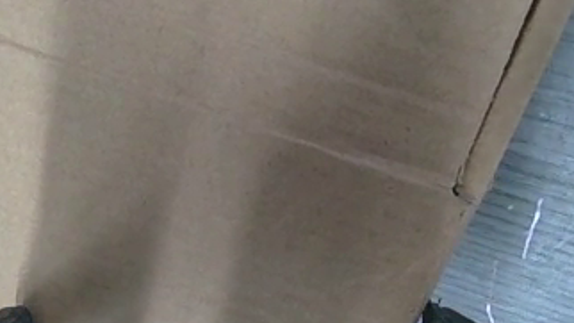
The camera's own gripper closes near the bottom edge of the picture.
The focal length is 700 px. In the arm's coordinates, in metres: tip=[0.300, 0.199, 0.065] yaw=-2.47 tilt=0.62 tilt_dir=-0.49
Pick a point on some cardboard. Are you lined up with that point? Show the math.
Cardboard: pixel (170, 72)
Going straight down, the gripper lands at: (219, 316)
Gap right in the picture ≈ -0.005 m
Gap up in the picture ≈ 0.052 m
Picture right, in the arm's axes = (cos(yaw), sin(yaw)) = (cos(-2.47), sin(-2.47)) = (-0.783, -0.622)
Picture up, in the arm's axes = (-sin(yaw), cos(yaw)) = (0.622, -0.783)
Move = gap right · picture right + gap up · picture up = -0.005 · (-0.783, -0.622) + 0.052 · (0.622, -0.783) = (0.036, -0.038) m
New position = tip + move = (0.300, 0.199) + (0.036, -0.038) = (0.336, 0.161) m
Length of the move = √(0.036² + (-0.038)²) = 0.052 m
Lined up (within 0.02 m)? 0.052 ≥ 0.02, so no
